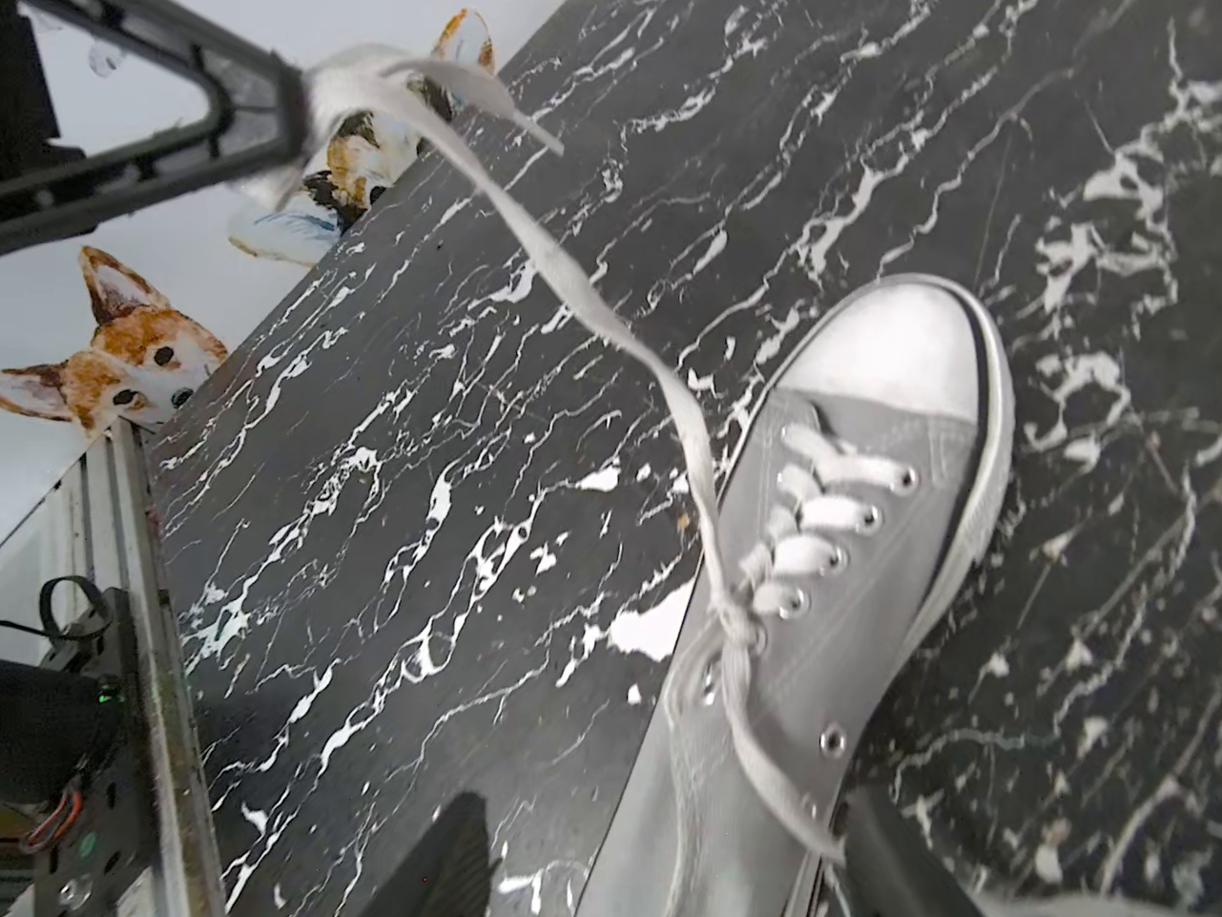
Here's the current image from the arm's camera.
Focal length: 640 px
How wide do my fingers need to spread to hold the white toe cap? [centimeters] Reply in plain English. The white toe cap is roughly 5.6 cm across.
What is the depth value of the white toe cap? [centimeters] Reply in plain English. By my estimate, the white toe cap is 21.5 cm from the camera.
